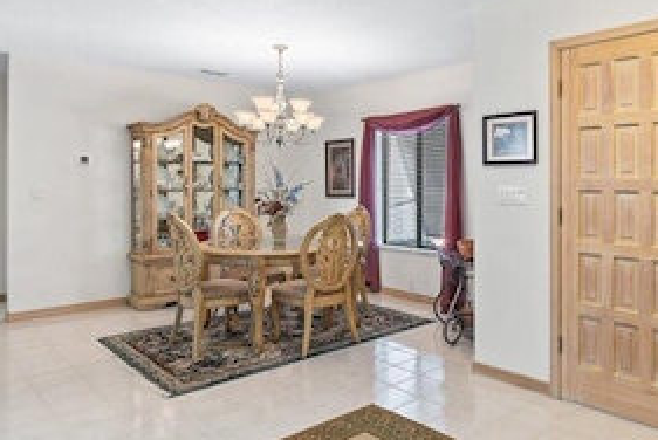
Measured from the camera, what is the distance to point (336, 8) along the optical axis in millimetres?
3549

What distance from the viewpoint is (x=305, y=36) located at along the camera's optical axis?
14.0 feet

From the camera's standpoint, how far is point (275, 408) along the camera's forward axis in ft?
10.2

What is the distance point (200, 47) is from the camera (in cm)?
482

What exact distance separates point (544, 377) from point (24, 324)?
4.52 metres

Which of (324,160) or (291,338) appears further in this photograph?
(324,160)

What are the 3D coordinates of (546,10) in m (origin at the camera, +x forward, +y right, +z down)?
(2.82, 1.26, -1.21)

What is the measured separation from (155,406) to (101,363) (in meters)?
1.02

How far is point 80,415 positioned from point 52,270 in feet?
9.23

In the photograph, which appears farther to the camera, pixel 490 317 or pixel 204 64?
pixel 204 64

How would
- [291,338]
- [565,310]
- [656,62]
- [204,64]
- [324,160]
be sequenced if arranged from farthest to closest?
1. [324,160]
2. [204,64]
3. [291,338]
4. [565,310]
5. [656,62]

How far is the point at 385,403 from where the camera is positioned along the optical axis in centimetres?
305

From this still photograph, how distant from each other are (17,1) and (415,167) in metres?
3.60

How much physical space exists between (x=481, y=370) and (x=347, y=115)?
394 cm

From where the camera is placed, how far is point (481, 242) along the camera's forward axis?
10.9 feet

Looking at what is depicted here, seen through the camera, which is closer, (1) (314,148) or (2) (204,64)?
(2) (204,64)

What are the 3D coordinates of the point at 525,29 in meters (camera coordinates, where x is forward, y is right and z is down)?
(2.94, 1.18, -1.13)

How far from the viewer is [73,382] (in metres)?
3.79

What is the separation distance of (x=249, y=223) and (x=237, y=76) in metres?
1.68

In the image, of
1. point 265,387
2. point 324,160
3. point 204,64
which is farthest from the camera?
point 324,160

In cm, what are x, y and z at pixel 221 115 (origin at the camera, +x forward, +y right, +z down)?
(617, -104, -115)

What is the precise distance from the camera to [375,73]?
561 centimetres

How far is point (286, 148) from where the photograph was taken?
7183 mm
